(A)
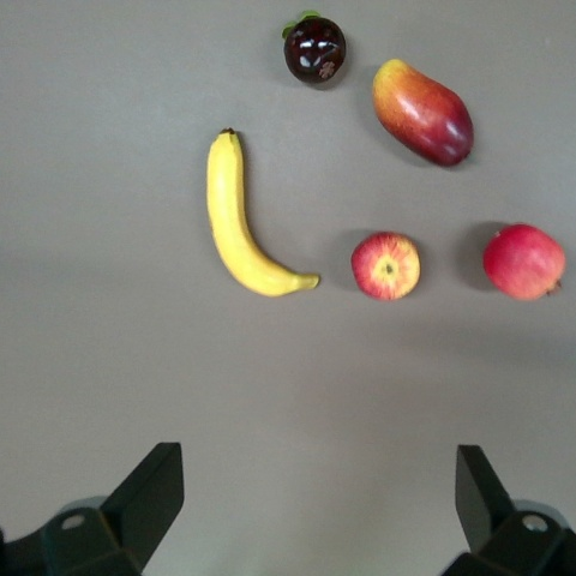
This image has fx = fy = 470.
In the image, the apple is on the right.
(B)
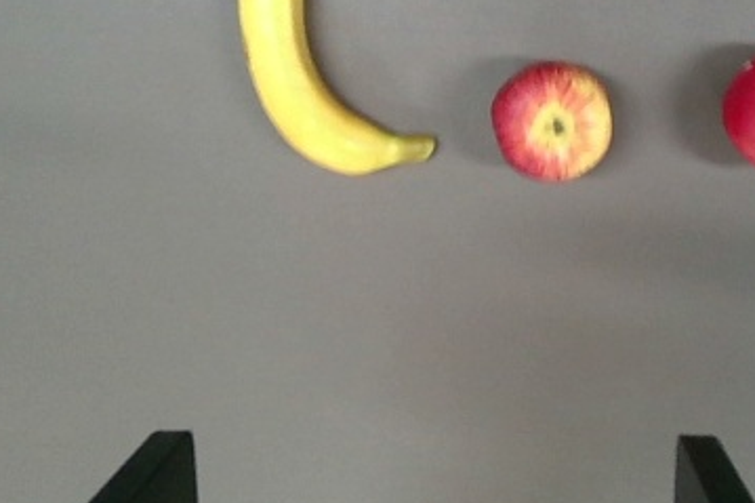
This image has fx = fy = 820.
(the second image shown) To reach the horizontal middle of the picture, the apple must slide left.
